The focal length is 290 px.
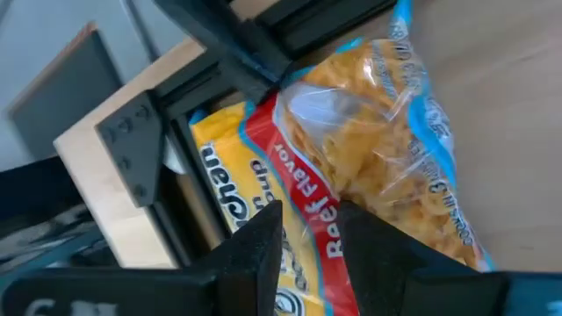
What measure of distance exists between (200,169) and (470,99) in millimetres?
133

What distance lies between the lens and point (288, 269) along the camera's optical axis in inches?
5.25

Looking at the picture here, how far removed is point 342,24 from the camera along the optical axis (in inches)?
4.15

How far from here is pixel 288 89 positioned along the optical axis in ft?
0.37

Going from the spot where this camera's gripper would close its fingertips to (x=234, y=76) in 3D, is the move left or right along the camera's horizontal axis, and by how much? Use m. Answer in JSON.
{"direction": "left", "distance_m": 0.031}

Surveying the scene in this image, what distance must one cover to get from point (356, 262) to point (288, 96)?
0.06 metres

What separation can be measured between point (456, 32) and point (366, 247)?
8.4 centimetres

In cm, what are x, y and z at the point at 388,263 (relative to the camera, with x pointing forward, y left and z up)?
(6.5, -2.4, -2.4)

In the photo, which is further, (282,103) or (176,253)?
(176,253)

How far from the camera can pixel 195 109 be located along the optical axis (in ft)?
0.49

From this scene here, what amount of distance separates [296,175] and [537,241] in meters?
0.10

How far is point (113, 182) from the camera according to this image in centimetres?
22.8

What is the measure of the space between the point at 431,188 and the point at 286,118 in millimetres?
59

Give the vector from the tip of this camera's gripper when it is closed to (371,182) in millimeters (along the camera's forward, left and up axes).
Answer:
(-3, -23, 11)

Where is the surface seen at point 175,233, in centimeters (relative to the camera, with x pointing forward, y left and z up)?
(19.0, 7.3, -4.8)

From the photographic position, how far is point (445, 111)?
111 millimetres

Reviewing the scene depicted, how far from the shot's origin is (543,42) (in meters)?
0.09

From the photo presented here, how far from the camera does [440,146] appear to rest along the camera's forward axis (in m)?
0.10

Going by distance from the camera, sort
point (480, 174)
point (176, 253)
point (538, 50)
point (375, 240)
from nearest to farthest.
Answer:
1. point (375, 240)
2. point (538, 50)
3. point (480, 174)
4. point (176, 253)

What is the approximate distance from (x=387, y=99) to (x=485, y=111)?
0.04 meters

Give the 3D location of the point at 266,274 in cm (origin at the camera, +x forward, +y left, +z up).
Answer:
(7.0, 0.4, -2.8)

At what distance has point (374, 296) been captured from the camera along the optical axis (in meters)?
0.07

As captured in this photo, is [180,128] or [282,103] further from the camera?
[180,128]

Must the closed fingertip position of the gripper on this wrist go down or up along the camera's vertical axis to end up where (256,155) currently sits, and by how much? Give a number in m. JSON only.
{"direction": "up", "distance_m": 0.021}

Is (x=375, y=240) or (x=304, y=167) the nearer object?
(x=375, y=240)

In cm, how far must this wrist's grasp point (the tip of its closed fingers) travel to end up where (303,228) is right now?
1.5

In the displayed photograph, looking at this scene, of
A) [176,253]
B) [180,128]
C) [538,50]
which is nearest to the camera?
[538,50]
